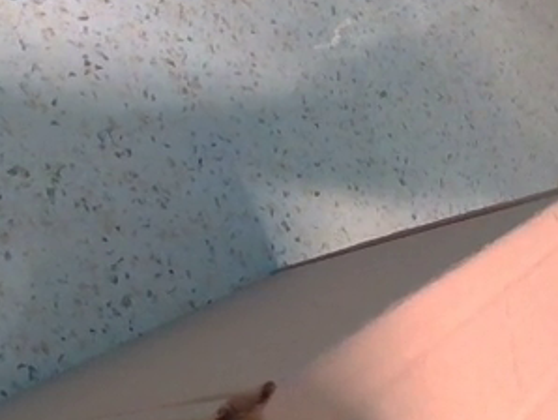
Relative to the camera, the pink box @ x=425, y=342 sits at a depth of 111 millimetres.
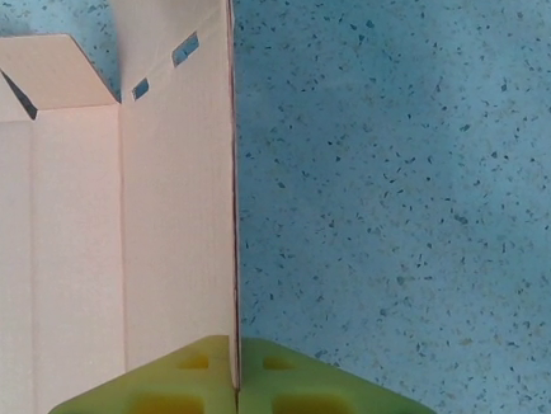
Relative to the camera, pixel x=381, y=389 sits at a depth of 74 millimetres.
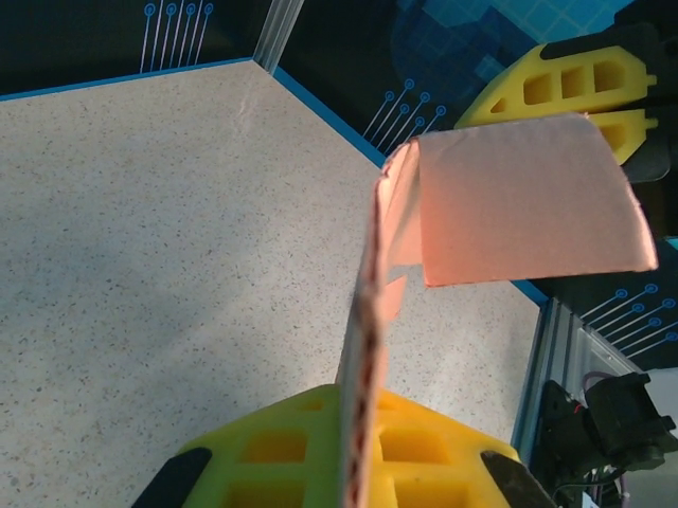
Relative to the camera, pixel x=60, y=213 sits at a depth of 409 millimetres.
